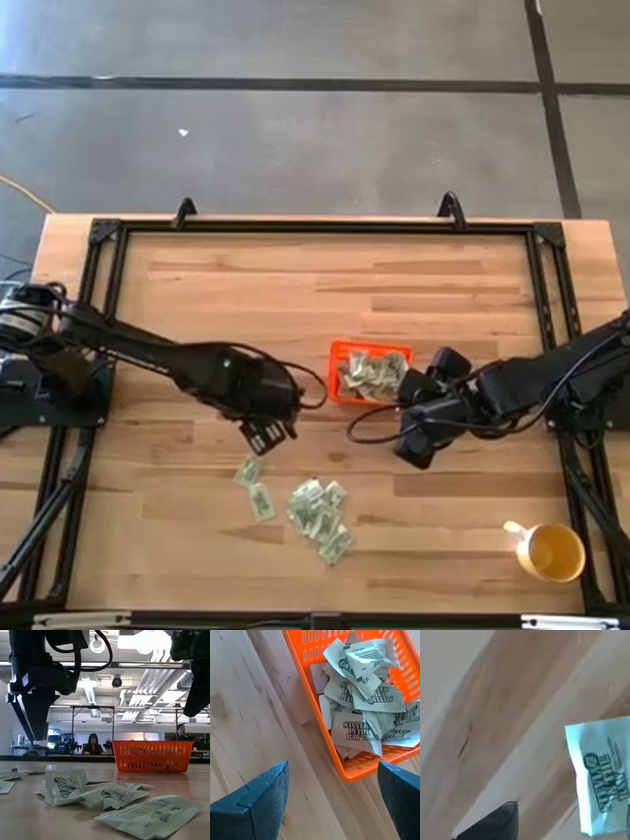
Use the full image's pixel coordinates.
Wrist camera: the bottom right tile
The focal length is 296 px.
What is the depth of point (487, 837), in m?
0.077
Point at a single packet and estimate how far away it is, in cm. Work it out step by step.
Pixel: (603, 775)
Endpoints: (598, 720), (615, 832)
Size in pixels = sqrt((615 - 598)^2 + (832 - 720)^2) = 113 px
Physical size ≈ 6.3 cm
Distance = focal length * physical size / size in pixels = 296 * 6.3 / 113 = 16.5 cm
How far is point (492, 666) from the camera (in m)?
0.153
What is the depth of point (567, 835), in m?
0.168
